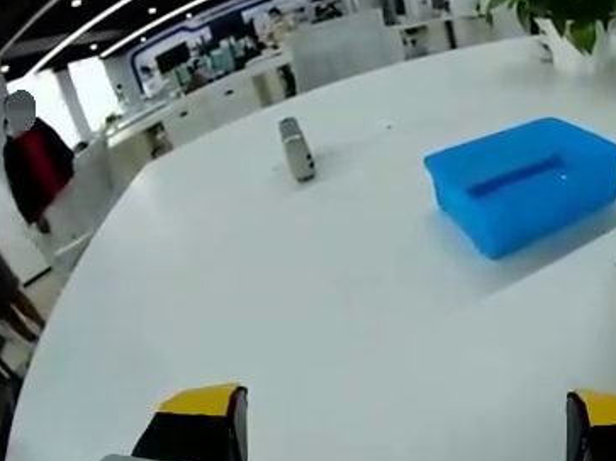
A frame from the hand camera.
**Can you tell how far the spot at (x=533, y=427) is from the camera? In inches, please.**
5.9 inches.

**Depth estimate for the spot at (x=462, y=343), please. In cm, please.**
21.7 centimetres.

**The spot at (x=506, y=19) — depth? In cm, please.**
236.8 centimetres.

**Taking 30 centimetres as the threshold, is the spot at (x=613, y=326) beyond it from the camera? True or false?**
False.

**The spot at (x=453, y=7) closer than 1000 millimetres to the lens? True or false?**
False.

